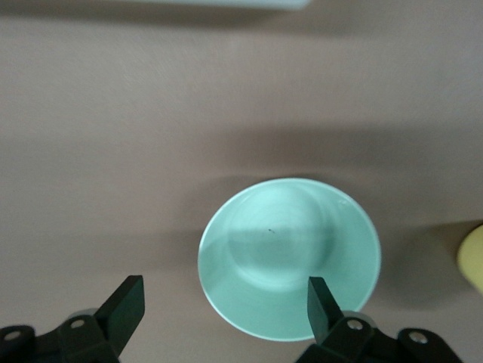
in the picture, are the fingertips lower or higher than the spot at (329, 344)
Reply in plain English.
In the picture, the fingertips appear higher than the spot at (329, 344).
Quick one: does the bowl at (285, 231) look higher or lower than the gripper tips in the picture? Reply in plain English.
In the picture, the bowl at (285, 231) appears higher than the gripper tips.
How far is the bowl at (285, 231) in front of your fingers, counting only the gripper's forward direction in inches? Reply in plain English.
About 2.9 inches along the axis.
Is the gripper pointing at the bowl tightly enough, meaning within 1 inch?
no
